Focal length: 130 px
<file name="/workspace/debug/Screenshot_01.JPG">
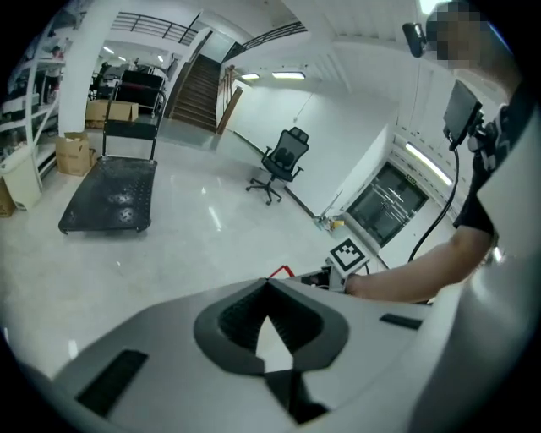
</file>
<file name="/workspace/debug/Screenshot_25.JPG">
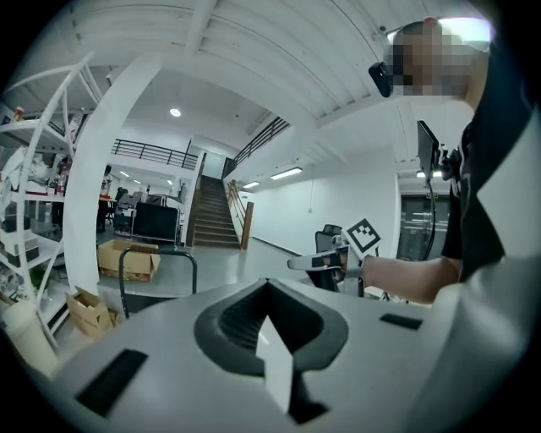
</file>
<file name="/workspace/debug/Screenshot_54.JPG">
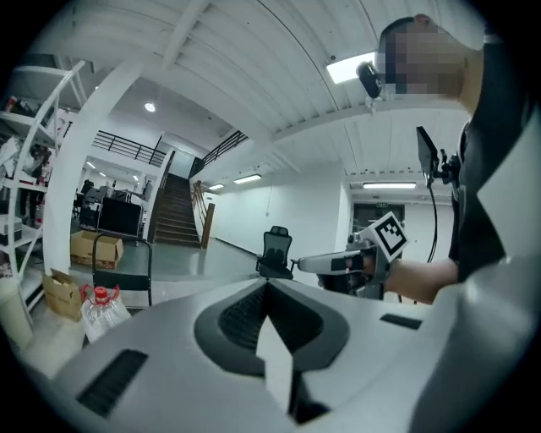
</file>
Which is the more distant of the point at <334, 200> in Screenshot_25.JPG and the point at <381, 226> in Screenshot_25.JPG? the point at <334, 200> in Screenshot_25.JPG
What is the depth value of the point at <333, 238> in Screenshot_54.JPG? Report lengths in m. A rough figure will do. 2.3 metres
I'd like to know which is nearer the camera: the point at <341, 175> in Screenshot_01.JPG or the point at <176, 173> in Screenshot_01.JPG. the point at <176, 173> in Screenshot_01.JPG
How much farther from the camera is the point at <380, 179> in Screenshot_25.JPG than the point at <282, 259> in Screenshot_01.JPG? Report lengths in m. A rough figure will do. 0.7 metres
